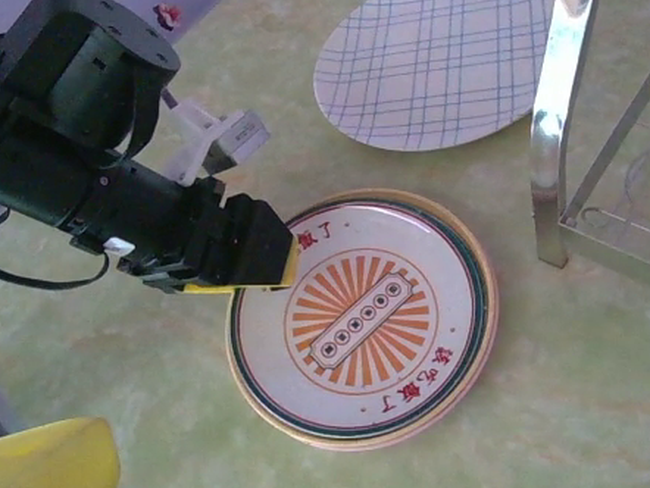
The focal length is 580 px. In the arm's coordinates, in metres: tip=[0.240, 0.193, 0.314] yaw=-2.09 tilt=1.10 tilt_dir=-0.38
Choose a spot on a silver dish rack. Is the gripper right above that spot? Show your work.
Silver dish rack: pixel (575, 24)
Where the gripper would land: below the picture
Error right in the picture ≈ 0.074 m
Error up in the picture ≈ 0.220 m
Picture right, in the arm's axes = (cos(yaw), sin(yaw)) = (cos(-2.09), sin(-2.09)) = (-0.496, -0.868)
Picture up, in the arm's axes = (-sin(yaw), cos(yaw)) = (0.868, -0.496)
Move = error right × picture right + error up × picture up = 0.074 × (-0.496, -0.868) + 0.220 × (0.868, -0.496) = (0.154, -0.173) m
Target = tip + move = (0.240, 0.193) + (0.154, -0.173) = (0.394, 0.020) m
Length of the move = √(0.154² + (-0.173)²) = 0.232 m
Lined up (within 0.02 m)? 0.232 ≥ 0.02, so no
